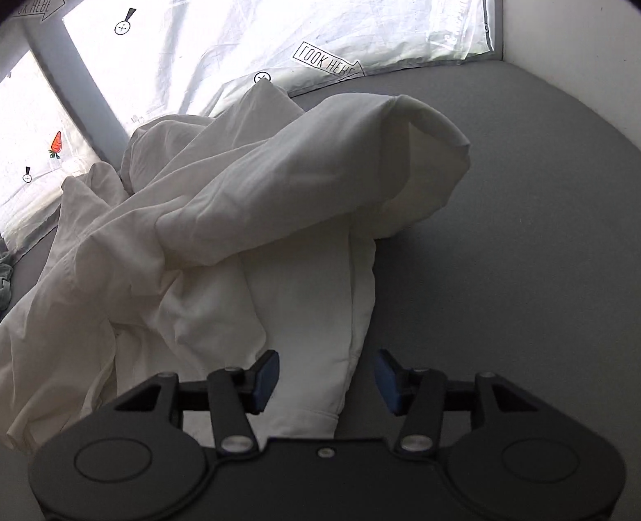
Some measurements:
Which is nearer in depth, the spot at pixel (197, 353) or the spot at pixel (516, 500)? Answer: The spot at pixel (516, 500)
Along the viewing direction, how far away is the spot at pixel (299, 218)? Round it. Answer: Approximately 6 inches
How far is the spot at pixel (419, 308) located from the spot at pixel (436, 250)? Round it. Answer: Approximately 2 inches
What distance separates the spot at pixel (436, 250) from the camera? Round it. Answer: Approximately 10 inches
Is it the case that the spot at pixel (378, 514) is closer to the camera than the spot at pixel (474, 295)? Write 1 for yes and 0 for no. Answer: 1
